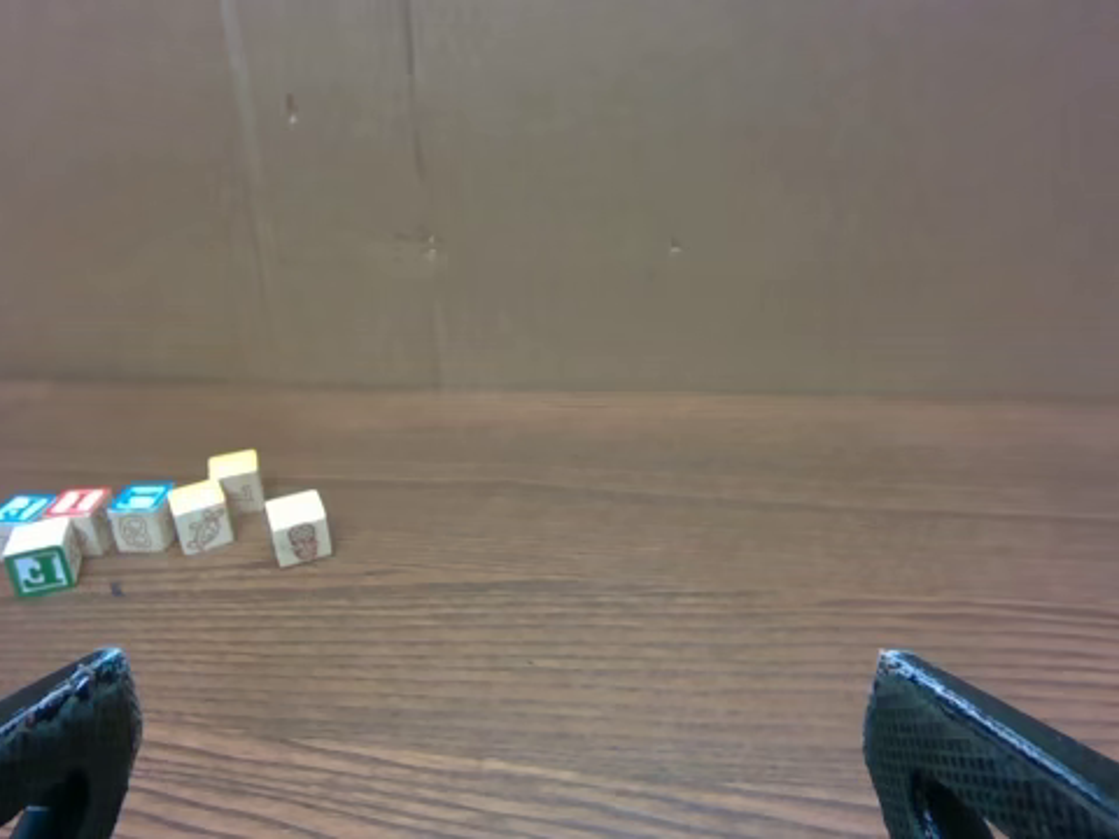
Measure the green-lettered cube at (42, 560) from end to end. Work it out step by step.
True size ≈ 4.1 cm
Endpoints: (33, 522), (51, 592)
Size in pixels = √((51 − 33)² + (592 − 522)²) = 72 px
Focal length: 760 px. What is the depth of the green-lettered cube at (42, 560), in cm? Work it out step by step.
Depth = focal length × true size / size in pixels = 760 × 4.1 / 72 = 43.3 cm
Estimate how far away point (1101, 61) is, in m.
0.479
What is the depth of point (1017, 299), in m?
0.547
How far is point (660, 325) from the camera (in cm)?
60.3
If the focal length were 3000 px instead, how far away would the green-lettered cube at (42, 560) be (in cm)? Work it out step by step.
Depth = focal length × true size / size in pixels = 3000 × 4.1 / 72 = 170.8 cm
